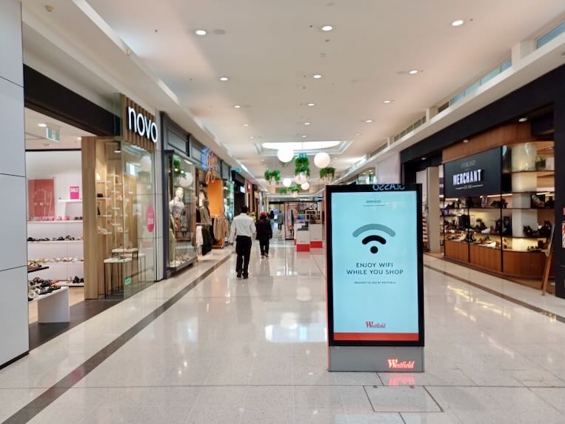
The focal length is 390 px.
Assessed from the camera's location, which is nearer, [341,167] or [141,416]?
[141,416]

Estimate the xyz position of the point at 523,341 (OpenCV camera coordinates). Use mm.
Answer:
(2592, 1392, 4182)

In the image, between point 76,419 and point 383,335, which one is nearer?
point 76,419

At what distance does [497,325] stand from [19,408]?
497 centimetres

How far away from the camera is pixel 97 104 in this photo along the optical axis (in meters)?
6.17

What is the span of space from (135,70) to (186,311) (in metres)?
3.75

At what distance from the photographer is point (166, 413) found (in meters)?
2.70

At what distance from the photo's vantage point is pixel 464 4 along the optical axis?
16.8 feet

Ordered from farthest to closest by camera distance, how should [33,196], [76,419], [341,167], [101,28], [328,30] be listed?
[341,167], [33,196], [328,30], [101,28], [76,419]

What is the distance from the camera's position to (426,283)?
7.57m

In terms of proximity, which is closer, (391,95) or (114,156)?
(114,156)

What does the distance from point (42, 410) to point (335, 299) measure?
2381mm

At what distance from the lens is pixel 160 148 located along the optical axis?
837 centimetres

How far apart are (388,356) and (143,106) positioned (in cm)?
647

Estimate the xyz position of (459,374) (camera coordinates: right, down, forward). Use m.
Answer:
(1.51, 1.39, 3.31)

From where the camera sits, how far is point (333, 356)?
3.38 m

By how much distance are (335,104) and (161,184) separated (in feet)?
15.7

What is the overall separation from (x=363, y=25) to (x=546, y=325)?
470 cm

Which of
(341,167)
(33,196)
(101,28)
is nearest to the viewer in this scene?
(101,28)

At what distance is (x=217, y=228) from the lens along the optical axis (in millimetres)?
15304

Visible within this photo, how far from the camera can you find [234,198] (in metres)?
21.7

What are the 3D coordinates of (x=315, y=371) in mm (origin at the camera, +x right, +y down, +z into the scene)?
(286, 1405, 3395)

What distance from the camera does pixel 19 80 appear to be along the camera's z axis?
3.79 metres
